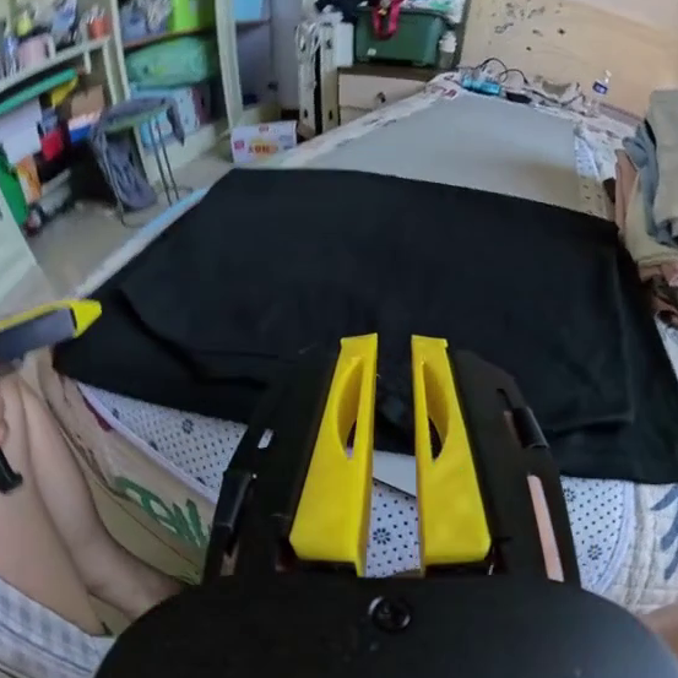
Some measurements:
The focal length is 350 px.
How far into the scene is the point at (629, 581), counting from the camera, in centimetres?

21.0 cm

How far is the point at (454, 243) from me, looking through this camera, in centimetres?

55.8 cm

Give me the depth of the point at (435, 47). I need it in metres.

2.360 m

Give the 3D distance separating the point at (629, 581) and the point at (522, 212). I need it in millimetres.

676 mm

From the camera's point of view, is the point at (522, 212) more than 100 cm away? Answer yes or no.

no

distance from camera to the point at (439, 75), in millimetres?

2191 mm

